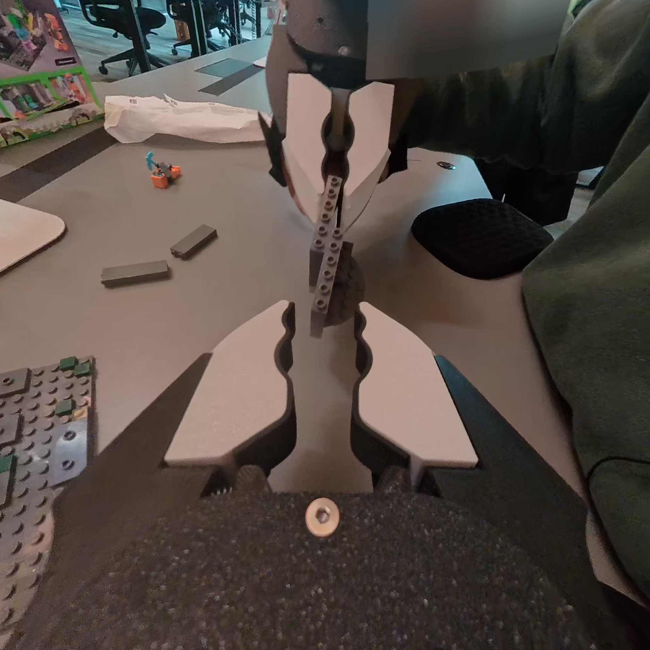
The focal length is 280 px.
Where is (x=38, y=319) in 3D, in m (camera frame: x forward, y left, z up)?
(0.208, 0.210, 0.004)

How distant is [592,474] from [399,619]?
0.209m

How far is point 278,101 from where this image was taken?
0.165m

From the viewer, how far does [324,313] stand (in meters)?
0.136

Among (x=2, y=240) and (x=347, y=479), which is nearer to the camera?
(x=347, y=479)

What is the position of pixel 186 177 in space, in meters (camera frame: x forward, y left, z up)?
(0.364, 0.179, 0.193)

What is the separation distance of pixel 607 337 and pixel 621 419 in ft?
0.172

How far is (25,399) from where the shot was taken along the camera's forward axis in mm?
169

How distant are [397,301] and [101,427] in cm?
24.4

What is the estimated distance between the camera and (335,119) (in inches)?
7.51

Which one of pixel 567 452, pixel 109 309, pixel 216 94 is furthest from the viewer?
pixel 216 94

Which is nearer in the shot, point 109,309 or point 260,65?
point 109,309

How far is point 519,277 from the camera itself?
320 mm

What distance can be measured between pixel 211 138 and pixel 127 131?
0.110m

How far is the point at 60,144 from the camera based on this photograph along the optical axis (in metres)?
0.375

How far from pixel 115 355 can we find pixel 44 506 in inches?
3.58

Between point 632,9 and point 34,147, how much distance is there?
24.77 inches

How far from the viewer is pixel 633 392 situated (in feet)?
0.515

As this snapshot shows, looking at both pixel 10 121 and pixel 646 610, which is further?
pixel 10 121

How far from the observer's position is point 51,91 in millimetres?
376

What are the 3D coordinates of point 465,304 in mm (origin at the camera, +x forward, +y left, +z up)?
(279, -143, 21)

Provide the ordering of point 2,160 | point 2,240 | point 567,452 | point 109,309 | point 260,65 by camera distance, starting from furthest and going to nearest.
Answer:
point 260,65 > point 2,160 > point 2,240 > point 109,309 > point 567,452

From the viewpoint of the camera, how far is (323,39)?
0.164 meters
